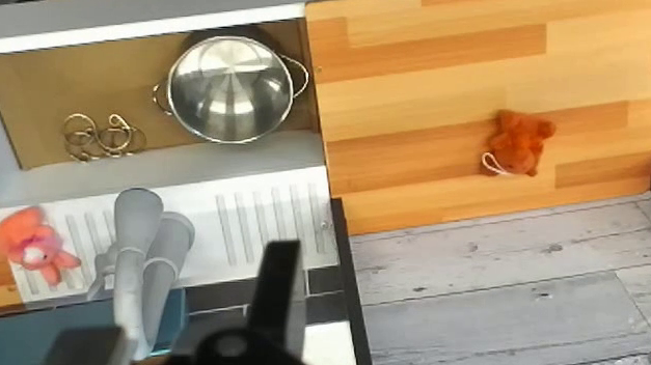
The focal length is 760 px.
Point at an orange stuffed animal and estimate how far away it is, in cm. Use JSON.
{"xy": [522, 141], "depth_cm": 73.9}
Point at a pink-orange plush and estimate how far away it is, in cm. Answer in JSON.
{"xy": [32, 242], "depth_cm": 73.0}
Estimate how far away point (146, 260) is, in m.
0.606
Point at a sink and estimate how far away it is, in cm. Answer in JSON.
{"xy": [129, 17], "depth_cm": 70.8}
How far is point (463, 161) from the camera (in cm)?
75.9
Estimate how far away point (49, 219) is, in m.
0.733
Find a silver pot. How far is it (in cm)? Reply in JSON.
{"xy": [231, 90], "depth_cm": 74.6}
